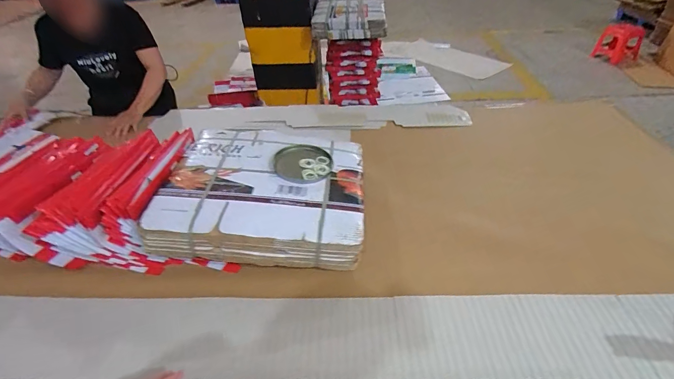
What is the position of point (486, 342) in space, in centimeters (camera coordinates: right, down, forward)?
(28.8, 29.6, 66.0)

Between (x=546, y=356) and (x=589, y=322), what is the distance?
12.9 cm

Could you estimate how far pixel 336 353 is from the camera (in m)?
0.661

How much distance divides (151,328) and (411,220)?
2.275 feet

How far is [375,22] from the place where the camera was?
210.9 cm

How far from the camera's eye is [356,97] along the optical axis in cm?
261.1

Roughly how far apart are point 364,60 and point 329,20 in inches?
17.85

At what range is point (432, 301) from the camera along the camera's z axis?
0.737 m

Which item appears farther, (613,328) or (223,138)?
(223,138)

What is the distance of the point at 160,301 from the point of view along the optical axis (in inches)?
30.41

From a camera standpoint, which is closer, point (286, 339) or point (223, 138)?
point (286, 339)

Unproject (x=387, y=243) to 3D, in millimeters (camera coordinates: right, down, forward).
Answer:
(139, 149, 942)

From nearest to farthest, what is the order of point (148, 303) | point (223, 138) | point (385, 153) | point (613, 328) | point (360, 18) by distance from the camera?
point (613, 328)
point (148, 303)
point (223, 138)
point (385, 153)
point (360, 18)

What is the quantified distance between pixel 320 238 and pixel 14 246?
2.744 feet

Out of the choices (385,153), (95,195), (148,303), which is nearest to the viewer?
(148,303)

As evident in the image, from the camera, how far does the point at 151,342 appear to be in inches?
27.16

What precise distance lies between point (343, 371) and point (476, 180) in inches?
26.92

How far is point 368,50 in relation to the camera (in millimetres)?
2313

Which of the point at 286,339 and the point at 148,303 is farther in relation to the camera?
the point at 148,303

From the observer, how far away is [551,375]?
1.977ft

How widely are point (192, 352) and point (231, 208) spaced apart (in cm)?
31.6

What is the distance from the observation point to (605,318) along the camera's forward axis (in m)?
0.679

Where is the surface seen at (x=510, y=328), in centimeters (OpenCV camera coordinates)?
(34.4, 27.7, 67.9)
